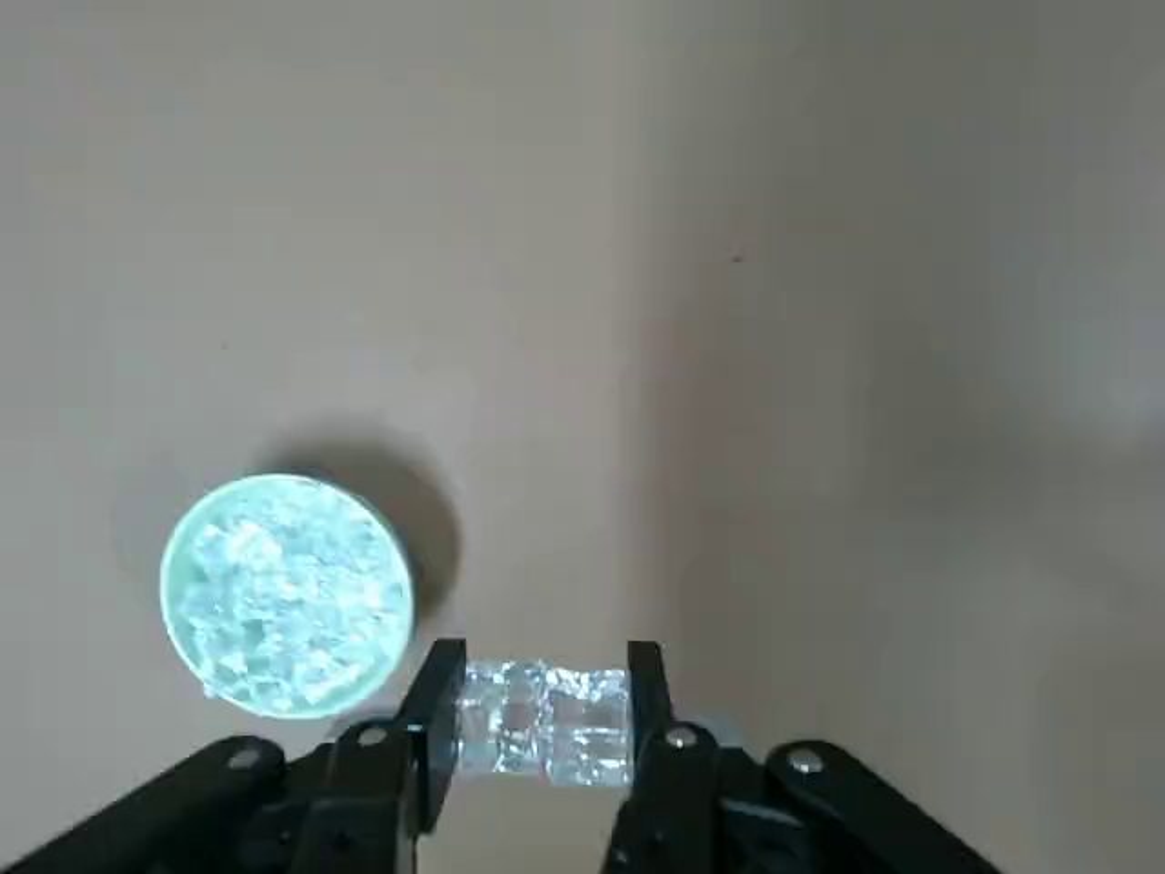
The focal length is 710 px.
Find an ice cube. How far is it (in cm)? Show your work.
Position in the image: (547, 723)
Opposite edges: (542, 777), (549, 664)
Size in pixels = √((549 − 542)² + (777 − 664)²) = 113 px
Real size ≈ 2.1 cm
Depth = focal length × real size / size in pixels = 710 × 2.1 / 113 = 13.2 cm
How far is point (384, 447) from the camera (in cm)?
41.9
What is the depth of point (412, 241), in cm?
40.4
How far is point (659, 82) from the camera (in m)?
0.392
